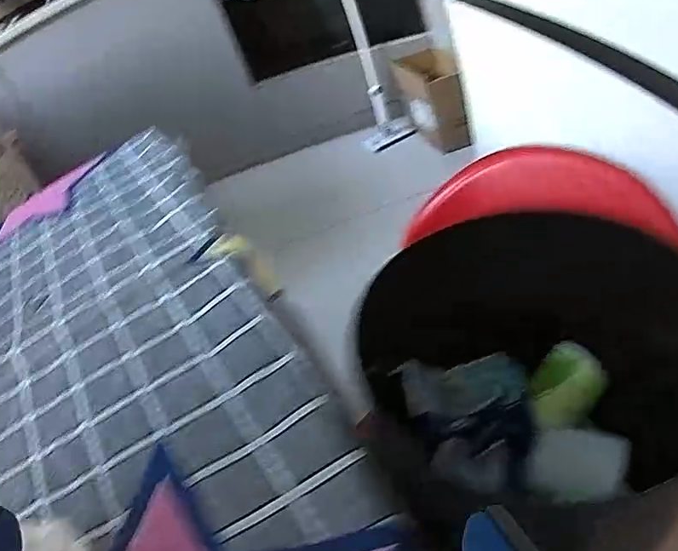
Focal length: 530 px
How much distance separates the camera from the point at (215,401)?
28.1 centimetres
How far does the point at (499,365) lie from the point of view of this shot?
34.0 centimetres
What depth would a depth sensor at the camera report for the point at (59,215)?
54.4 centimetres
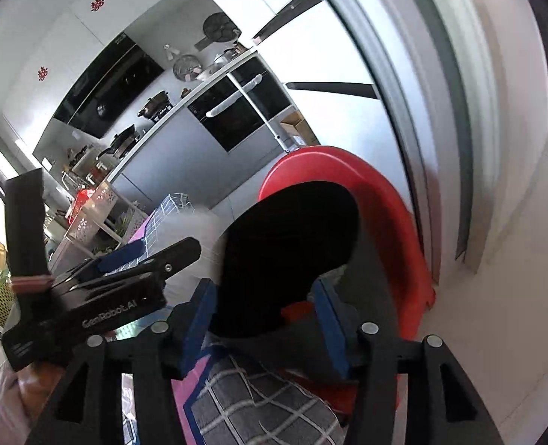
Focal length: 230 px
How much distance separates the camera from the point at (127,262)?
19.7 centimetres
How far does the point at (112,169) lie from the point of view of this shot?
172.6 centimetres
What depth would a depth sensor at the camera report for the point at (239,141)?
157.4 centimetres
